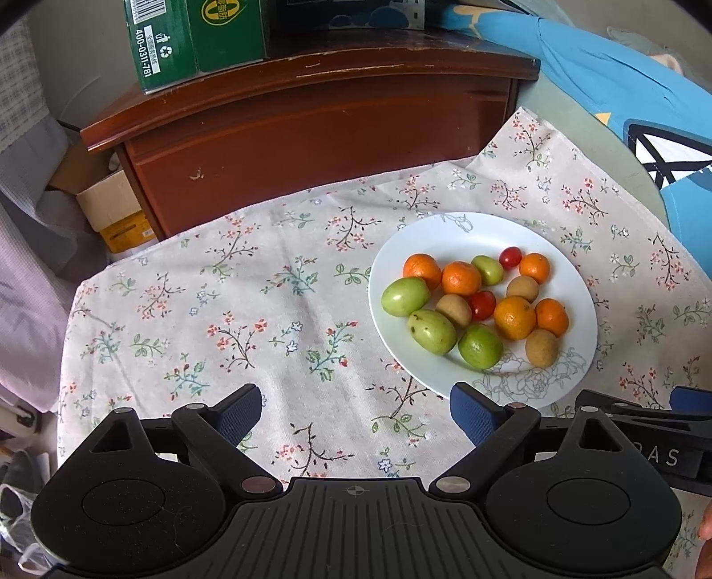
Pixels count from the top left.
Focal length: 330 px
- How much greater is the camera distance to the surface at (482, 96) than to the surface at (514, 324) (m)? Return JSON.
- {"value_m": 0.083}
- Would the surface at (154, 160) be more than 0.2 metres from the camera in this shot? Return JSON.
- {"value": true}
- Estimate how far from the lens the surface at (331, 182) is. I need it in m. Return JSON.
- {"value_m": 0.357}
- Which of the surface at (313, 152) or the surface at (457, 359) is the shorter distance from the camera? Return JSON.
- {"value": "surface at (457, 359)"}
